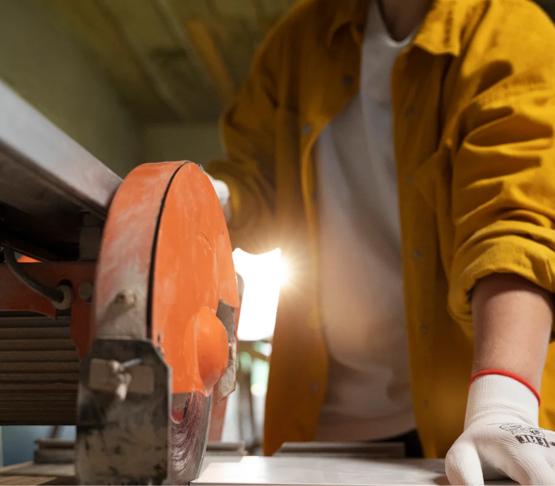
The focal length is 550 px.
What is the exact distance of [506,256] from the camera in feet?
2.61

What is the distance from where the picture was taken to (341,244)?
4.12ft

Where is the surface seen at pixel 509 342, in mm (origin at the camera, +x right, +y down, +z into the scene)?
(325, 140, 770)

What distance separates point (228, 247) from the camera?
28.2 inches

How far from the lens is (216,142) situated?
5070 millimetres

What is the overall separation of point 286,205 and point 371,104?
1.00 feet

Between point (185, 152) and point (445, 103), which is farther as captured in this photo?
point (185, 152)

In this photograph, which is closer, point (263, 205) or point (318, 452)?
point (318, 452)

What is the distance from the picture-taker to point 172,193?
0.53 meters

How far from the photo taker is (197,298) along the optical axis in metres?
0.56

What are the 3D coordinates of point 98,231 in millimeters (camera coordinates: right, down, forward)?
(-194, -12, 593)

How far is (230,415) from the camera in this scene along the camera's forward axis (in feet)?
14.2

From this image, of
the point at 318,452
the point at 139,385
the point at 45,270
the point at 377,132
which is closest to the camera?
the point at 139,385

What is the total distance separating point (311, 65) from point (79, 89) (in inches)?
127

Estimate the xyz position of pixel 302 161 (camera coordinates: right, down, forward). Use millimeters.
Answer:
(57, -186, 1257)

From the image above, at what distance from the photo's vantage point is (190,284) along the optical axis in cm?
54

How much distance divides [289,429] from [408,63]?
2.74 feet

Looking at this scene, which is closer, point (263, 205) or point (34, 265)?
point (34, 265)

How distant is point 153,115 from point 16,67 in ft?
5.67

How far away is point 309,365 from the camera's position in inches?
48.9

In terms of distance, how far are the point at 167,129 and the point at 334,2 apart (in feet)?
12.9

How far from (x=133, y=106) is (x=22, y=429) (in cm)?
390

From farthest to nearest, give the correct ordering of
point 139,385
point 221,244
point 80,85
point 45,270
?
point 80,85
point 221,244
point 45,270
point 139,385
